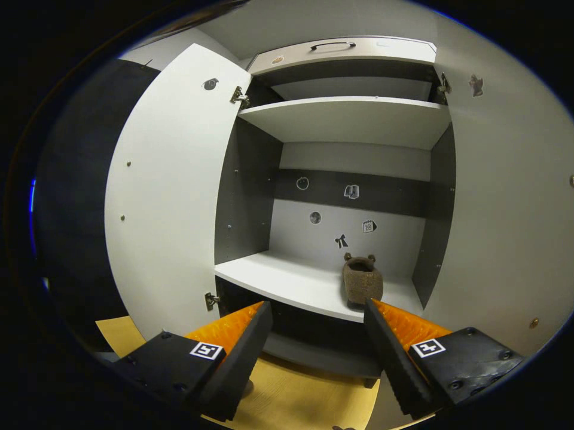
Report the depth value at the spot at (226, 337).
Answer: about 3.4 in
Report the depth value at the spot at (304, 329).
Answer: about 17.8 in
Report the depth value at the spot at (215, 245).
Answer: about 17.5 in
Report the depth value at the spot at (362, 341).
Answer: about 14.8 in
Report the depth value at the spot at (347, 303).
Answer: about 12.9 in
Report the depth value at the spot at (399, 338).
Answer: about 2.7 in
